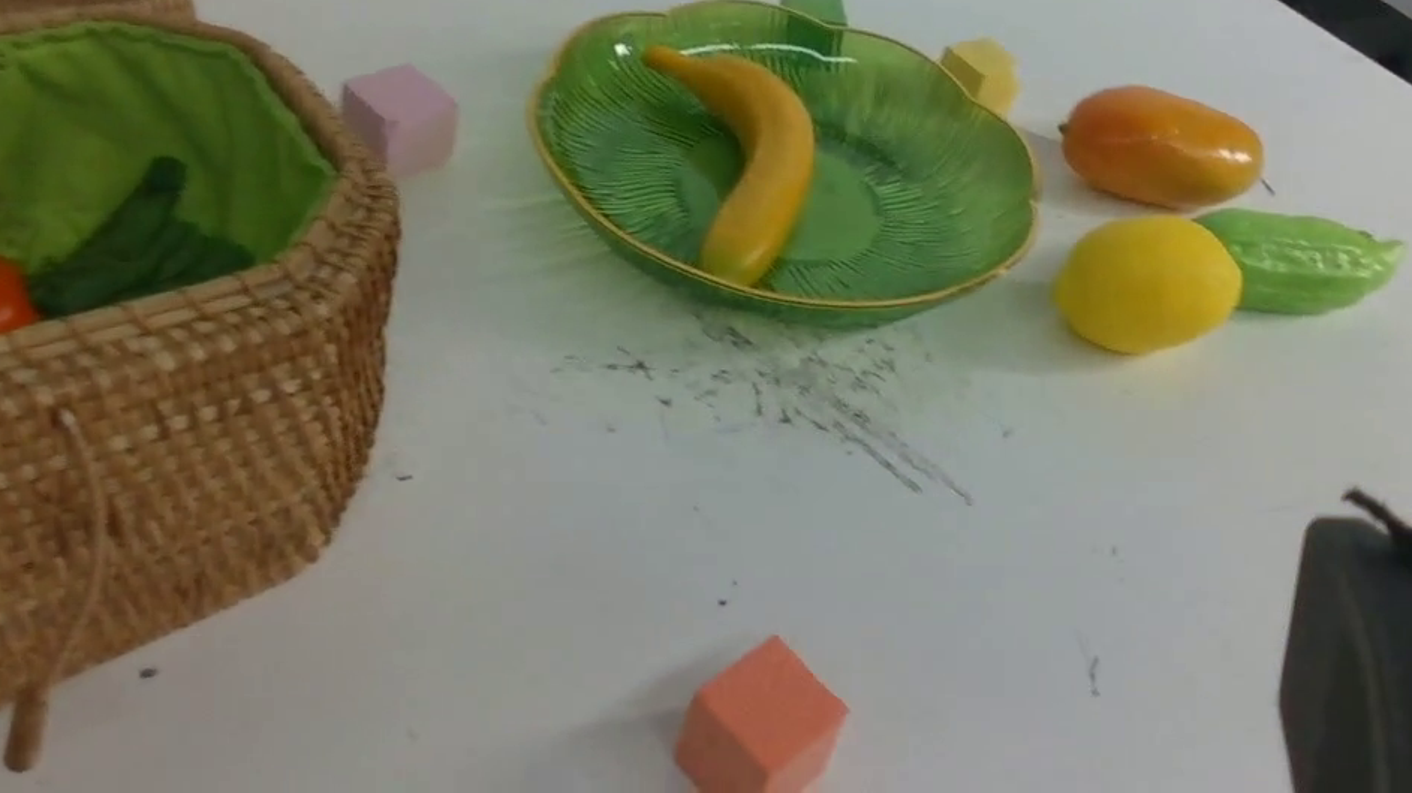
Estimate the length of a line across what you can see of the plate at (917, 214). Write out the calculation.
Real span ~ 24.3 cm
Edge pixels: (534, 93), (1032, 237)
Span in pixels = sqrt((1032 - 534)**2 + (237 - 93)**2) = 518 px
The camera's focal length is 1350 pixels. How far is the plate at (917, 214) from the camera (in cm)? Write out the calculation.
Depth = focal length * real span / span in pixels = 1350 * 24.3 / 518 = 63.3 cm
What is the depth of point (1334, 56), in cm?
107.7
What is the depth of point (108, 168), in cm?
46.6
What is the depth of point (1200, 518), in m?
0.599
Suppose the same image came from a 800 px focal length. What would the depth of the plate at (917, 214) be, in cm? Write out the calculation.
Depth = focal length * real span / span in pixels = 800 * 24.3 / 518 = 37.5 cm
